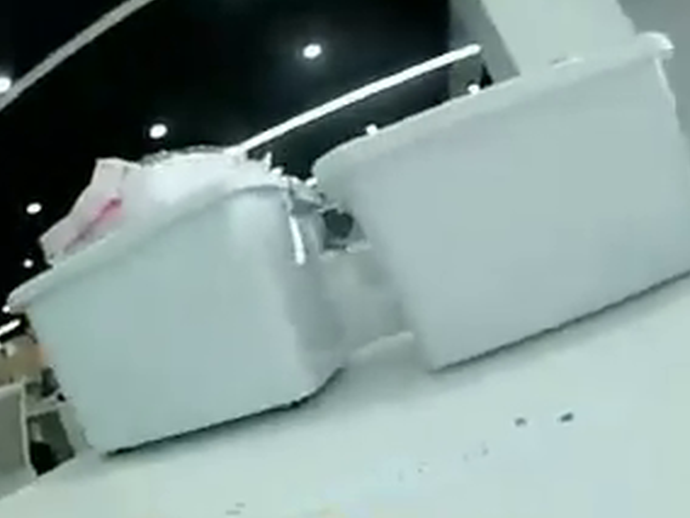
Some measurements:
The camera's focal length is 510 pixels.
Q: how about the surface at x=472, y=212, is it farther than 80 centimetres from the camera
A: no
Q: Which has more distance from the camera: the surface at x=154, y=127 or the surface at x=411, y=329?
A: the surface at x=154, y=127
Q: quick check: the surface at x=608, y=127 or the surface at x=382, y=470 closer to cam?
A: the surface at x=382, y=470
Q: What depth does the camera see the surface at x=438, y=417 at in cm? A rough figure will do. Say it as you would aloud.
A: thirty-eight centimetres
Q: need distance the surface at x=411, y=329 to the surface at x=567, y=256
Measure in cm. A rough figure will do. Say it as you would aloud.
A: seventeen centimetres
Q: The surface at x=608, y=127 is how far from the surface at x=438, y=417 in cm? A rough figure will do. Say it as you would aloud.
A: thirty-one centimetres
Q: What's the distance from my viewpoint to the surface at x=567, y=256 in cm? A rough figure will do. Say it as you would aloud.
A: forty-six centimetres
